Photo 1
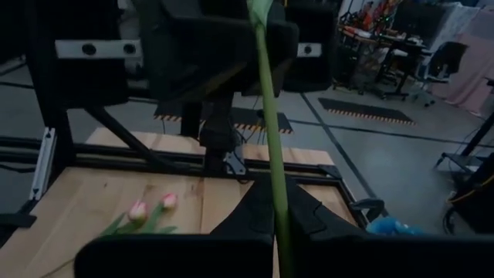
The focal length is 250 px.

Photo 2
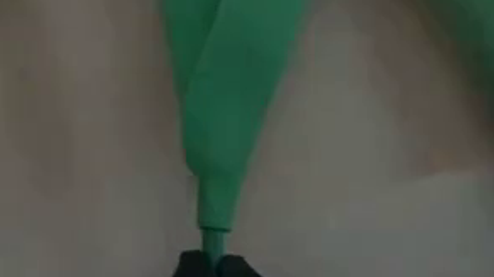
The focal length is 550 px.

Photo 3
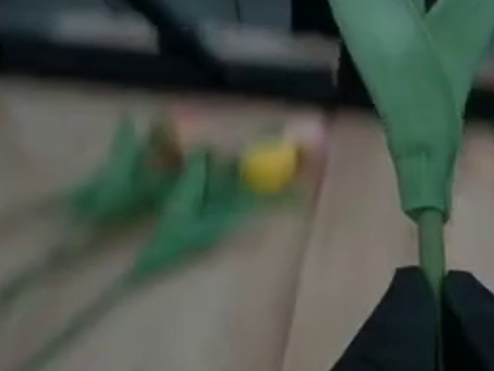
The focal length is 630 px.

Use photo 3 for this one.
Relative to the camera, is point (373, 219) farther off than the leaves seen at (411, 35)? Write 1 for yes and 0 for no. 1
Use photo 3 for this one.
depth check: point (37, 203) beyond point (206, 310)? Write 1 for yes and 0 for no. 1
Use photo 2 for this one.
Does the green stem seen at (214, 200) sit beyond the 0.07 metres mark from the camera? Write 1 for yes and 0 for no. 1
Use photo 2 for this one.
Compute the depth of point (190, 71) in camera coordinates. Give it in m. 0.13 metres, roughly.
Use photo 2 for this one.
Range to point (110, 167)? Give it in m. I'd say 0.12 metres.
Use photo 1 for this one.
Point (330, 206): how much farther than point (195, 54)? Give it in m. Close to 0.56 metres.
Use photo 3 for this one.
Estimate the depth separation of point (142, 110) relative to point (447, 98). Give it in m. The gap is 0.46 metres.
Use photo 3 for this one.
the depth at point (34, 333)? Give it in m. I'd estimate 0.35 metres.
